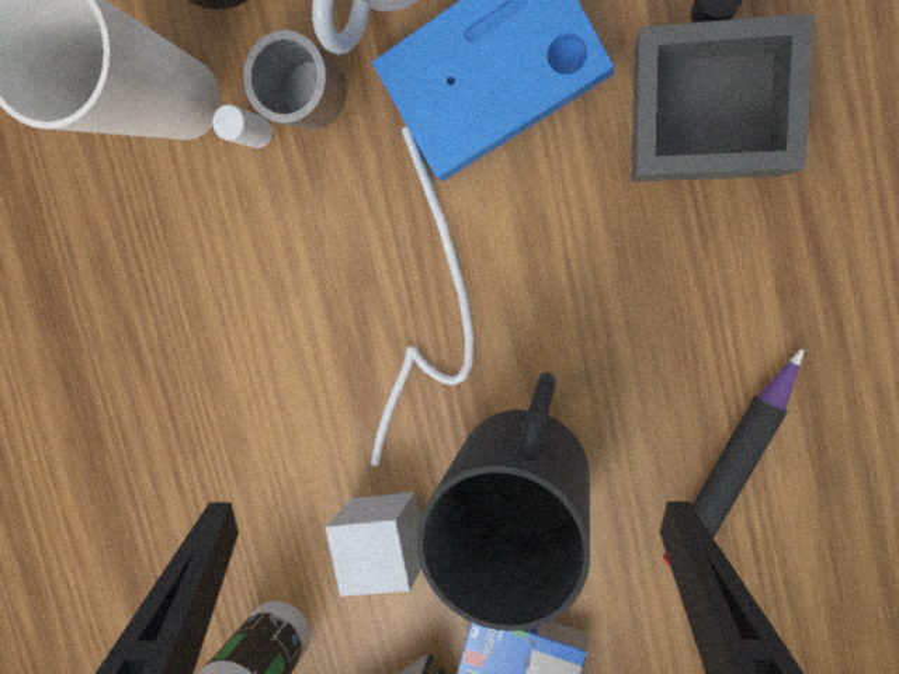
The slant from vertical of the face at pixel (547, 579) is 0°.
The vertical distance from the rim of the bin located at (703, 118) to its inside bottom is 3 centimetres.
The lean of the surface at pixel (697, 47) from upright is 1°.
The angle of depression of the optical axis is 76°.
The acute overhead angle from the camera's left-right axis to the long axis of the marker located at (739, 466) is 66°.
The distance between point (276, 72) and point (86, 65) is 10 centimetres.
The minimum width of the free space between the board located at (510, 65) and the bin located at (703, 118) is 1 centimetre.
